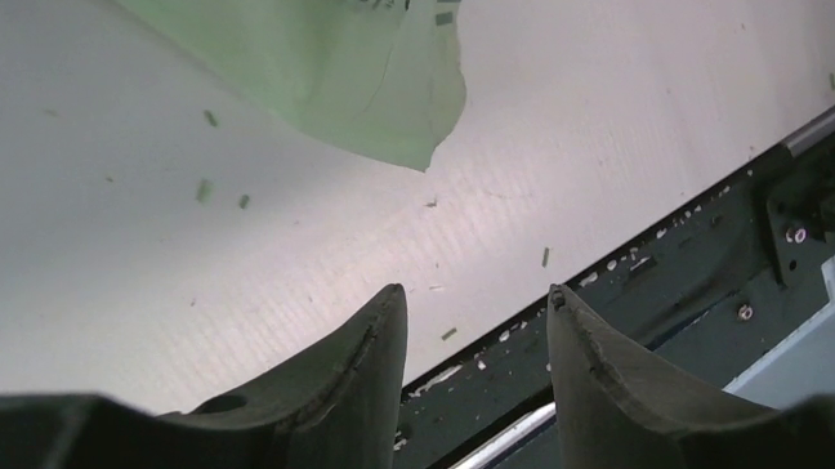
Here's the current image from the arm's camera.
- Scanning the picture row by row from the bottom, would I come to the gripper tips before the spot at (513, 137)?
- yes
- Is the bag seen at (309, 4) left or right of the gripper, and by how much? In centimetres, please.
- left 6.2 cm
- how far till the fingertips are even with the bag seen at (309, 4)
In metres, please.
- 0.113 m
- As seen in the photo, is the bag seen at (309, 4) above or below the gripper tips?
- above
